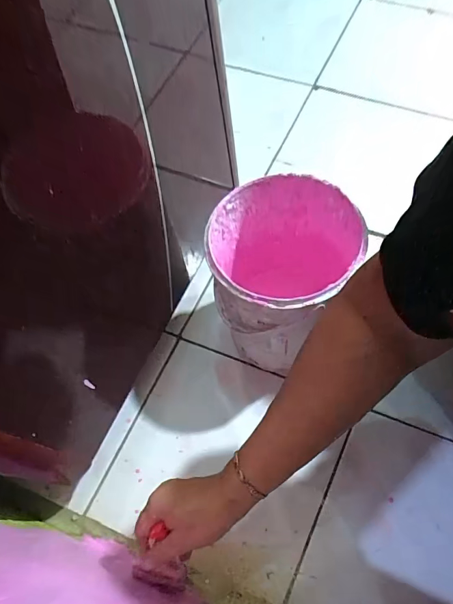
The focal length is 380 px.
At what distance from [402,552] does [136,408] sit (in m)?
0.413

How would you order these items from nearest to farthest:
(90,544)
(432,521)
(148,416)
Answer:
1. (432,521)
2. (90,544)
3. (148,416)

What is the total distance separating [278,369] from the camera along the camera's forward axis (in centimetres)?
54.7

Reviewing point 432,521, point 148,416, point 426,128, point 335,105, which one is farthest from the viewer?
point 426,128

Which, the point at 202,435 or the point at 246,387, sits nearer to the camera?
the point at 202,435

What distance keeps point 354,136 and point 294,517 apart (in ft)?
2.849

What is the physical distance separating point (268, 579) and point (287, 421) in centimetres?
26.0

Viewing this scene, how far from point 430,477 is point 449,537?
7.8 cm

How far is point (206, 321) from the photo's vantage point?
0.611 m

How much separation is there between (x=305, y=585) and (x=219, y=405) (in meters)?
0.283

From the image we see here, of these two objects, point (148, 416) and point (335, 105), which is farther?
point (335, 105)

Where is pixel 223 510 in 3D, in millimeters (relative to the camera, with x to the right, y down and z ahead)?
(-4, 187, 308)

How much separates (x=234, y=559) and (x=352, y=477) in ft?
0.632

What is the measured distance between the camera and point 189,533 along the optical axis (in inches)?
11.98

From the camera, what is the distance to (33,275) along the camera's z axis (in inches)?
22.54

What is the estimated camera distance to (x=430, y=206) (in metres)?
0.279

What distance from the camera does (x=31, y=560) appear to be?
0.321 meters

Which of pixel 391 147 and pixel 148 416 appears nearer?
pixel 148 416

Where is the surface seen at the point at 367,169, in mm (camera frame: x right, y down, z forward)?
(374, -311, 1087)

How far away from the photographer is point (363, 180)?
110.6 centimetres

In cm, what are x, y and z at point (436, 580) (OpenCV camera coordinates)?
(26.1, 34.0, 37.2)

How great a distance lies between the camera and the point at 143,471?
50.8 centimetres

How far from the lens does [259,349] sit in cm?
52.5
